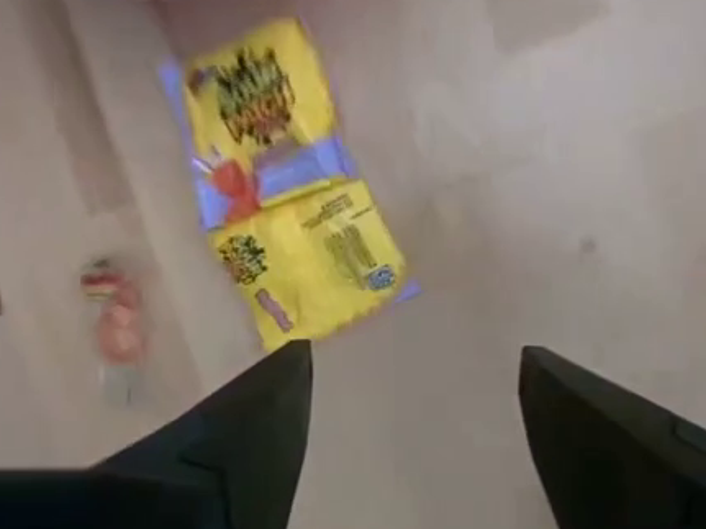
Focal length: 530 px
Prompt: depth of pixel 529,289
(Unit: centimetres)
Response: ~24.3 centimetres

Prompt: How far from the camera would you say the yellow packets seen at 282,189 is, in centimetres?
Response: ~24.8 centimetres

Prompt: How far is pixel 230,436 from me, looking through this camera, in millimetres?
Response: ~66 millimetres

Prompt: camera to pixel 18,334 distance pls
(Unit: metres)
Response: ~0.291 metres

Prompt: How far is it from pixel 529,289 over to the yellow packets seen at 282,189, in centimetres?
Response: ~12.4 centimetres

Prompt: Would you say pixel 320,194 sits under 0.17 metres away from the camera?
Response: nope

